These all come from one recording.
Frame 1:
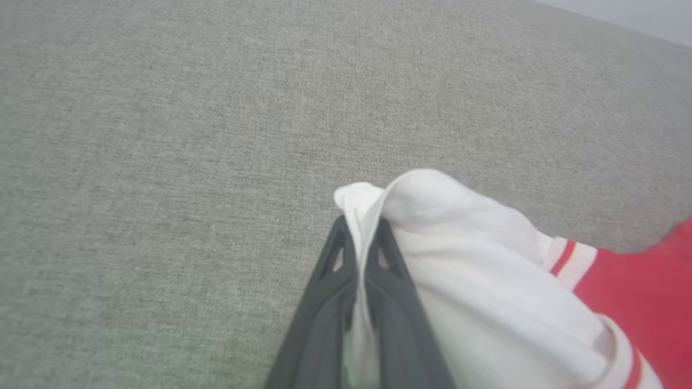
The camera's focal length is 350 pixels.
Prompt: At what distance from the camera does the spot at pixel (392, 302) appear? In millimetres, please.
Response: 73 mm

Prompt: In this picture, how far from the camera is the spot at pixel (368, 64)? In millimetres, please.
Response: 220 mm

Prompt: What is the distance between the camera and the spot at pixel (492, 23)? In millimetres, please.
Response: 278 mm

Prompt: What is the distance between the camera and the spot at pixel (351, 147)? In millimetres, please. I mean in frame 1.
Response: 180 mm

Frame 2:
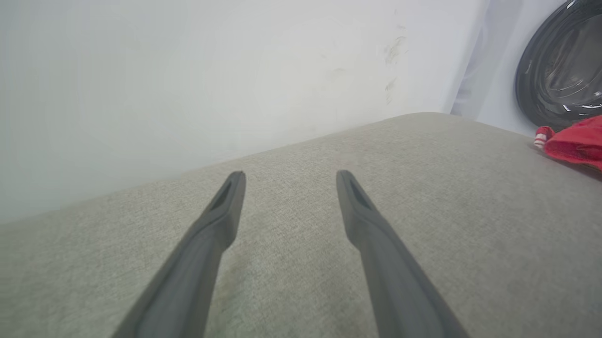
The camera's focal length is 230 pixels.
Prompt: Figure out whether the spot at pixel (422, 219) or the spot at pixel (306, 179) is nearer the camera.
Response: The spot at pixel (422, 219)

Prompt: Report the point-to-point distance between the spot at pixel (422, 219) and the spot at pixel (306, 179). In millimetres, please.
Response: 106 mm

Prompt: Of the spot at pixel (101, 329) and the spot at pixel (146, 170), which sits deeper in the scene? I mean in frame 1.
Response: The spot at pixel (146, 170)

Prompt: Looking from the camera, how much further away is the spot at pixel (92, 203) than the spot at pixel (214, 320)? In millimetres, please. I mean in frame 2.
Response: 88 mm

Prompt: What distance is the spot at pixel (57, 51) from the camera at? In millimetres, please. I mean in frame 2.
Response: 253 mm

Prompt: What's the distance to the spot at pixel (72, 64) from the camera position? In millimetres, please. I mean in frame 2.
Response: 265 mm

